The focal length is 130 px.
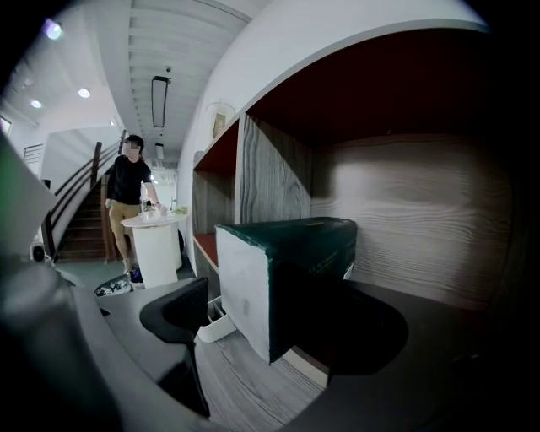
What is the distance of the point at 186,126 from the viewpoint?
88.19 inches

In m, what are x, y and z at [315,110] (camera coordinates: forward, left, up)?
(0.104, -0.046, 0.106)

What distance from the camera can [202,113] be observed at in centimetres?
100.7

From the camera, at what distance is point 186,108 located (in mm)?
1668

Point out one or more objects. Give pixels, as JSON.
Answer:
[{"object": "person", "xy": [131, 197]}]

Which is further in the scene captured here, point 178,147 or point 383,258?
point 178,147

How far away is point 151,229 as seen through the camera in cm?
71.8

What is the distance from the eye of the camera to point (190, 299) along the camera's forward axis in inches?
3.40

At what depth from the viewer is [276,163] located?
148 millimetres

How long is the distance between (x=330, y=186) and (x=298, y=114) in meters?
0.11

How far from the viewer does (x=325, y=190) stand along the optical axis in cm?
18.9

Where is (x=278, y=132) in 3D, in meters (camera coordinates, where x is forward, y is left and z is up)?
(0.144, -0.011, 0.105)

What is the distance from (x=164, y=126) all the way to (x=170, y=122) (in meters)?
0.22

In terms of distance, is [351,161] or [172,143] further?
[172,143]

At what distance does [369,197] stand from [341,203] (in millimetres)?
41

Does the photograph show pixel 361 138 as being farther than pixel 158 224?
No

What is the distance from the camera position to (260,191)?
0.446ft

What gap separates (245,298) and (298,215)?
0.433 feet
